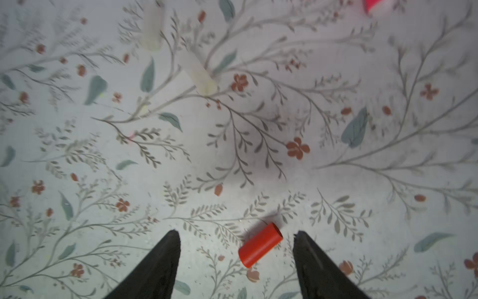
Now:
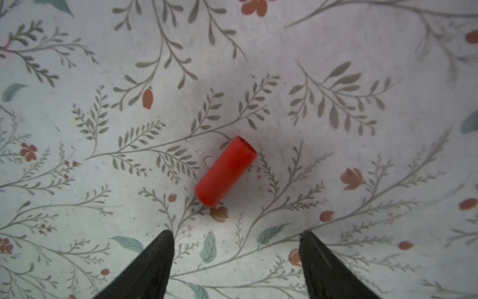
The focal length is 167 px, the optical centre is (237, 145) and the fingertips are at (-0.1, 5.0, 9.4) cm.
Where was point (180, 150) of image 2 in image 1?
[233, 226]
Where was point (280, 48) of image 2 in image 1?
[308, 179]
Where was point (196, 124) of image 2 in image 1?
[247, 212]
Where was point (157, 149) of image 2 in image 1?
[217, 222]
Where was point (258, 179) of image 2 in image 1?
[284, 256]
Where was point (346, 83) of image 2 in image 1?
[346, 207]
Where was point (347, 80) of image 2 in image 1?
[346, 205]
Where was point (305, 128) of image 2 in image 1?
[319, 229]
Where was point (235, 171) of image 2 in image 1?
[268, 246]
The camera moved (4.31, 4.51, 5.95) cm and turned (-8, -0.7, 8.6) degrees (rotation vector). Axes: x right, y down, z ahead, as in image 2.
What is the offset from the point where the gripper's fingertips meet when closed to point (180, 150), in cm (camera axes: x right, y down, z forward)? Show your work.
In image 1: (233, 226)
Lens distortion: small
Corrected for the turn = (233, 226) rotated by (8, 0.7, -8.6) degrees = (245, 199)
Disparity in x = 245 - 180 = 65 px
Pixels from centre = 245 - 237 = 8 px
Depth = (focal length * move right - pixels from centre * move ahead) / disparity = (167 * 4.31 - 8 * 5.95) / 65 = (719.77 - 47.6) / 65 = 672.17 / 65 = 10.3 cm
Right of the camera = (x - centre x) * depth / focal length = (180 - 237) * 10.3 / 167 = -3.5 cm
Down from the camera = (y - centre y) * depth / focal length = (150 - 145) * 10.3 / 167 = 0.3 cm
From the fingertips = (right, down, depth) - fingertips = (-3.5, 0.3, 10.3) - (-0.1, 5.0, 9.4) = (-3.4, -4.7, 0.9) cm
Would the fingertips close on that exact spot? no
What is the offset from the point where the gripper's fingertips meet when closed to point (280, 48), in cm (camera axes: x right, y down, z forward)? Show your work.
In image 1: (308, 179)
Lens distortion: small, but non-square pixels can throw off triangulation
Estimated depth: about 8.8 cm
Right of the camera: about 2.2 cm
Down from the camera: about -4.8 cm
From the fingertips = (right, down, depth) - fingertips = (2.2, -4.8, 8.8) - (-0.1, 5.0, 9.4) = (2.3, -9.8, -0.6) cm
Would the fingertips close on that exact spot? no
